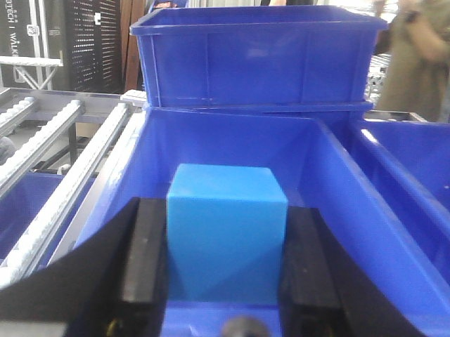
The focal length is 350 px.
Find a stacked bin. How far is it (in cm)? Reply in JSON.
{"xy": [256, 63], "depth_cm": 67.0}
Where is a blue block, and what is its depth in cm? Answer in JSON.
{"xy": [226, 232], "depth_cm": 10.3}
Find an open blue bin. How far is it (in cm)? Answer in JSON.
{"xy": [330, 182], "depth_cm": 57.8}
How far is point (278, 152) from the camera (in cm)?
72.1
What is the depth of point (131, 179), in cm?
49.7
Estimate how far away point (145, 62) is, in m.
0.662
